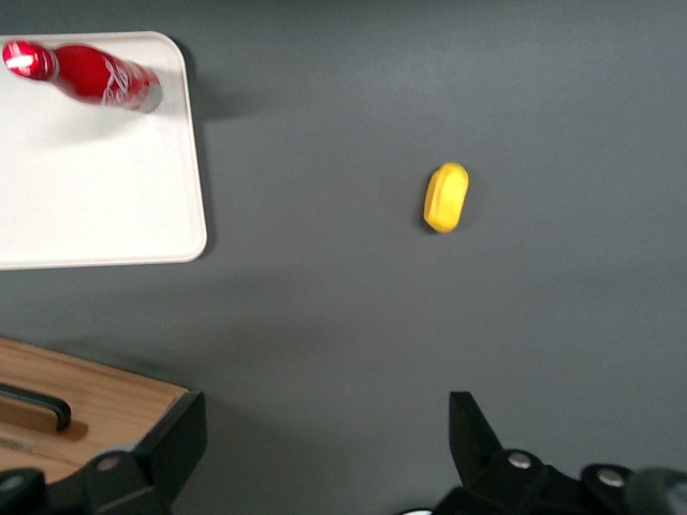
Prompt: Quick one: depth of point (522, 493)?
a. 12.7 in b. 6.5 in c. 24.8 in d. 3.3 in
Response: d. 3.3 in

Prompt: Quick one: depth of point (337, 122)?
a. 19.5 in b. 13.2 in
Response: a. 19.5 in

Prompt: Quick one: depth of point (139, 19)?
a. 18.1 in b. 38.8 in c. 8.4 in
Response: a. 18.1 in

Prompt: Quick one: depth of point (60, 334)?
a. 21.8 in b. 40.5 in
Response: a. 21.8 in

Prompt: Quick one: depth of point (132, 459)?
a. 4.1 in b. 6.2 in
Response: a. 4.1 in

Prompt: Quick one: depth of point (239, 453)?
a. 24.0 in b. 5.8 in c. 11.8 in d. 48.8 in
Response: a. 24.0 in

